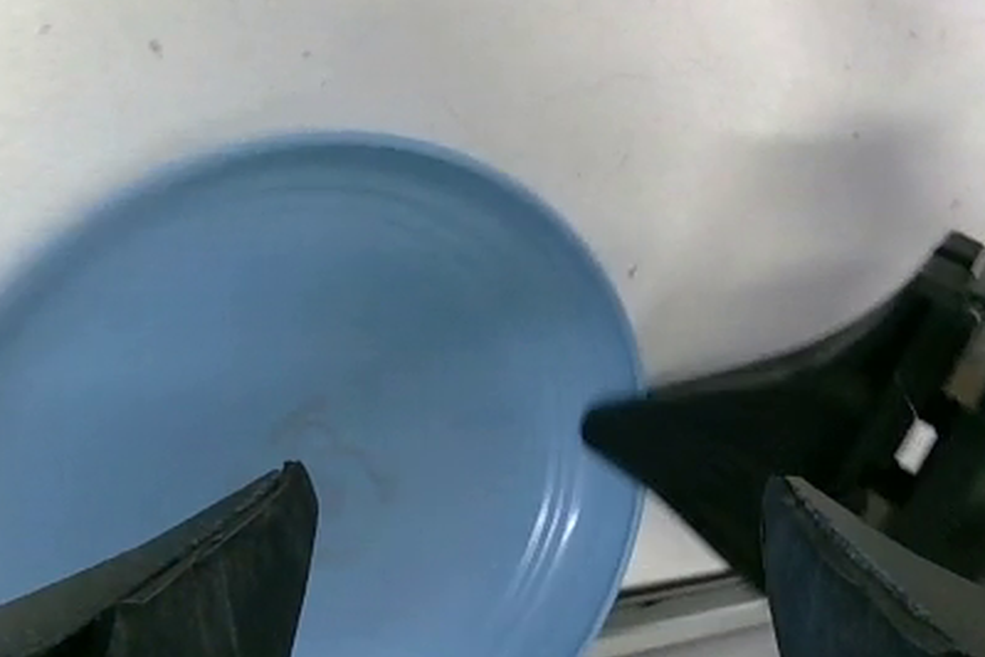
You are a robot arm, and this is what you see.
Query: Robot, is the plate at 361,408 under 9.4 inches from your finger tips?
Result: Yes
